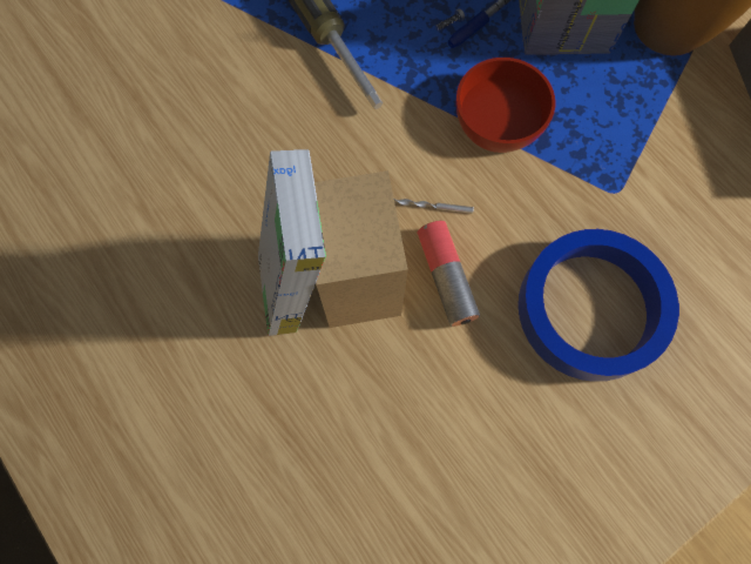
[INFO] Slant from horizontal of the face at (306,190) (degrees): 13
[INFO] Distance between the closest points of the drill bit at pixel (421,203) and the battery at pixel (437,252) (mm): 14
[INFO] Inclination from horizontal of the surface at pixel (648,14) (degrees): 78
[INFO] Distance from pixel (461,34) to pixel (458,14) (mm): 21
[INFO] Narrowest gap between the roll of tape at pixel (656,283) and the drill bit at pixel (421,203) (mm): 55
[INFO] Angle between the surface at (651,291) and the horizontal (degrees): 90
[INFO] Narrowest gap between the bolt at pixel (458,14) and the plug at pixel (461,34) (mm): 4
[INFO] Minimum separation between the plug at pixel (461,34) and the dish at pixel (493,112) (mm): 34
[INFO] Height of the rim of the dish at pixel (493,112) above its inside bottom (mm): 18
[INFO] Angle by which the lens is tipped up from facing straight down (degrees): 17
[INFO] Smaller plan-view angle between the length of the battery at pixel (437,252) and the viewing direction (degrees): 17
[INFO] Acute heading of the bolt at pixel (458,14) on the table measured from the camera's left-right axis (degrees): 33
